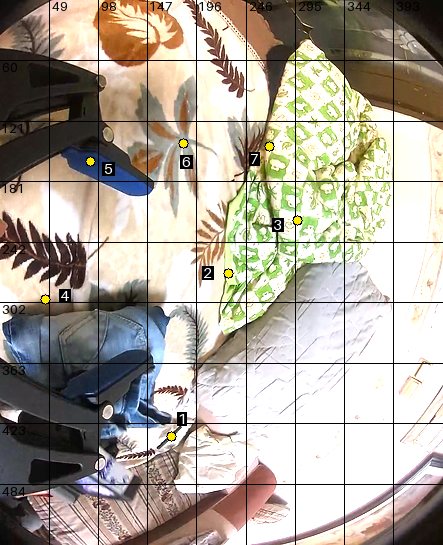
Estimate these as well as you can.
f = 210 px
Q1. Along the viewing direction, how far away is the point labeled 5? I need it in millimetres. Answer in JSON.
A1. {"value_mm": 63}

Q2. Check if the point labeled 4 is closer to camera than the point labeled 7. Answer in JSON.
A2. {"value": true}

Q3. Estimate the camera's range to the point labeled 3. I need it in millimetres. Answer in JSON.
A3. {"value_mm": 327}

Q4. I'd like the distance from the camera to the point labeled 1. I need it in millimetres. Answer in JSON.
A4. {"value_mm": 563}

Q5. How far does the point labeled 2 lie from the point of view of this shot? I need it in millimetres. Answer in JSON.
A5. {"value_mm": 419}

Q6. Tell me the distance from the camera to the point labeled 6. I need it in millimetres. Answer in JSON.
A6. {"value_mm": 230}

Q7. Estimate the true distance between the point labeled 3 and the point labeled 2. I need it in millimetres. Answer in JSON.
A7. {"value_mm": 172}

